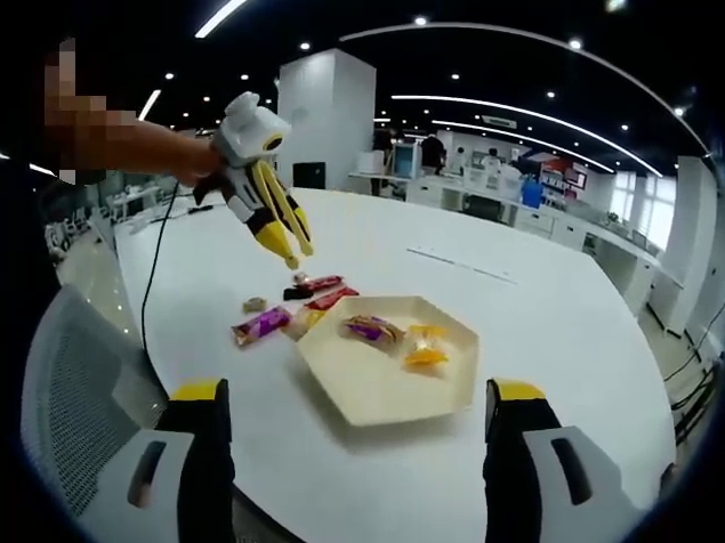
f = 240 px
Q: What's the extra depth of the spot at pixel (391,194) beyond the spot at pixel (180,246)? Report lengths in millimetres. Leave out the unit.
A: 2806
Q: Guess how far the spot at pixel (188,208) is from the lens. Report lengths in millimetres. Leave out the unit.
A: 1020
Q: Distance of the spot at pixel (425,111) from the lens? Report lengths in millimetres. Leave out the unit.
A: 5082
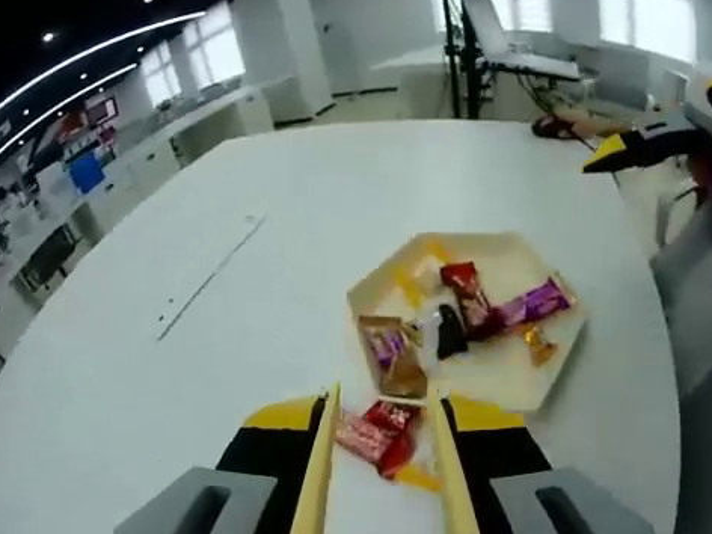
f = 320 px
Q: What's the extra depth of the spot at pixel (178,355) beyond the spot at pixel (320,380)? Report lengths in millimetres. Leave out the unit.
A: 58
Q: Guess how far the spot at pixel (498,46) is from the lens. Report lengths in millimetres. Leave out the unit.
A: 686
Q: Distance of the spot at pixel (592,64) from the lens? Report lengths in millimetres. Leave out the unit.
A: 2464
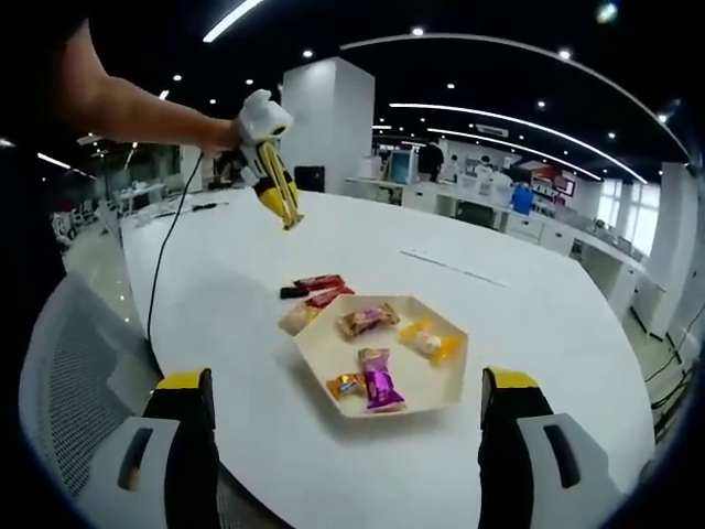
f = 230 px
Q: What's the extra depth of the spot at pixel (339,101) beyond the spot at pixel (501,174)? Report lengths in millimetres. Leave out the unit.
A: 524
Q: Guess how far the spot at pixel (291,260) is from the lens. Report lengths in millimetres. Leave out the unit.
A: 523
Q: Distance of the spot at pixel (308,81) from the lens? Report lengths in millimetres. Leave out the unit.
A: 2325
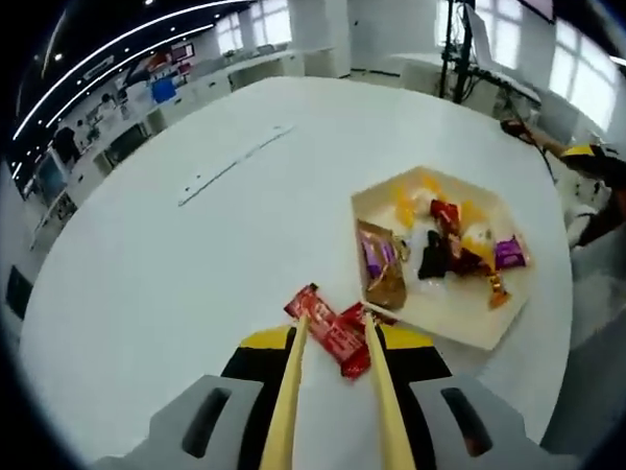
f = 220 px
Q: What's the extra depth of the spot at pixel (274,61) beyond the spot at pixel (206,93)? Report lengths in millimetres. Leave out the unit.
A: 457
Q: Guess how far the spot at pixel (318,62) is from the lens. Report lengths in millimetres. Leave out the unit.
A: 3150
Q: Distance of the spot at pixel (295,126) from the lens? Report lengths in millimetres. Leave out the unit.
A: 430
